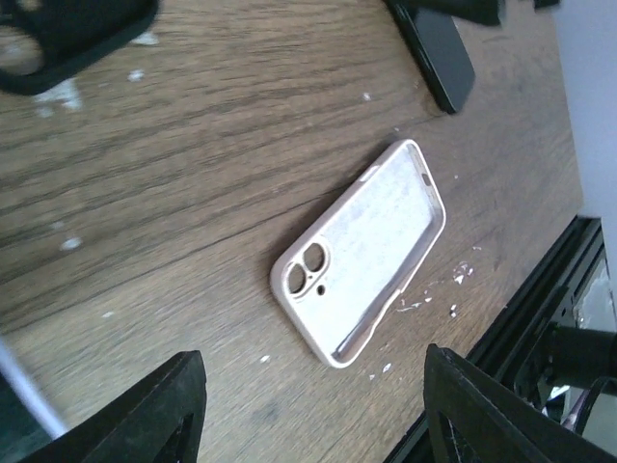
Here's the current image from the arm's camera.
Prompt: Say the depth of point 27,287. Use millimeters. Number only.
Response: 130

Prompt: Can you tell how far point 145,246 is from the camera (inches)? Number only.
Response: 6.1

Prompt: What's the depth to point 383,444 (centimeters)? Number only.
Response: 24.6

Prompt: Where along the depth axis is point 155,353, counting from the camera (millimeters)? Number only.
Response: 156

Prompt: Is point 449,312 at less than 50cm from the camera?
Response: yep

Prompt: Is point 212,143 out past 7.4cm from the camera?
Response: yep

